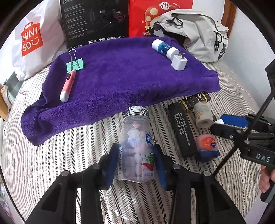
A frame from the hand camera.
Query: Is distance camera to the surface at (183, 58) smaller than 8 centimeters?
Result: no
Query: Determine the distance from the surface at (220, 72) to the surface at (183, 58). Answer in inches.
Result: 8.1 inches
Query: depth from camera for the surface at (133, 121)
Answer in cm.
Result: 11.1 centimeters
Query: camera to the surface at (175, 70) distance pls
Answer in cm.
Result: 20.7 centimeters
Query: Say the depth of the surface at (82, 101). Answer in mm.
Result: 114 millimeters
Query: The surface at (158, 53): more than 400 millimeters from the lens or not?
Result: no
